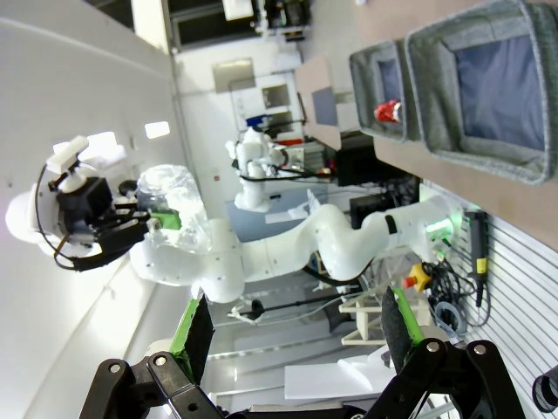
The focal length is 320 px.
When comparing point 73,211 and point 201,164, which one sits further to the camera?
point 201,164

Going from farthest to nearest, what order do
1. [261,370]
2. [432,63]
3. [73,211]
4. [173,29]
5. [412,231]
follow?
1. [173,29]
2. [261,370]
3. [412,231]
4. [432,63]
5. [73,211]

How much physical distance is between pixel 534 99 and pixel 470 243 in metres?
0.514

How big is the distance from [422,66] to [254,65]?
18.951ft

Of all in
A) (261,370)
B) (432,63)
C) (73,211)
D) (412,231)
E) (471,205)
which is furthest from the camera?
(261,370)

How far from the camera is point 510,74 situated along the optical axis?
0.335 m

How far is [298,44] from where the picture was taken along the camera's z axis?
5.521 meters

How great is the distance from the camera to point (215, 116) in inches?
229.44

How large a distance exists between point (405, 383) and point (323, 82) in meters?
2.061

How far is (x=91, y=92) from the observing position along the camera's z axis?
8.120 ft

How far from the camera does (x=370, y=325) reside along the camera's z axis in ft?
7.741

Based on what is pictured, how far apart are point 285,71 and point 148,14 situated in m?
2.782

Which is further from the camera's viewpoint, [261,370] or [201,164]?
[201,164]

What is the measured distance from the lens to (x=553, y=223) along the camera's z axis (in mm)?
321

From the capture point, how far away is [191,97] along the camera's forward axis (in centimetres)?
565.6

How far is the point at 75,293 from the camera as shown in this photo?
6.001 ft

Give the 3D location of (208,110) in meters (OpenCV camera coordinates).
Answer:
(-1.335, -2.028, 5.777)

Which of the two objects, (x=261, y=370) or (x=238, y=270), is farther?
(x=261, y=370)

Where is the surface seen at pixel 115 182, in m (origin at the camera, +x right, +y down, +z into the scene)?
(-1.554, -0.331, 2.760)

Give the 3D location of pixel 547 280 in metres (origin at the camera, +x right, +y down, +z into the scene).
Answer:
(0.540, 0.128, 0.468)

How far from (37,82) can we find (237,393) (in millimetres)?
3234

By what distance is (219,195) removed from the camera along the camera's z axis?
6.161m

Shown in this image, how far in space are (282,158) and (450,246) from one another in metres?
1.488
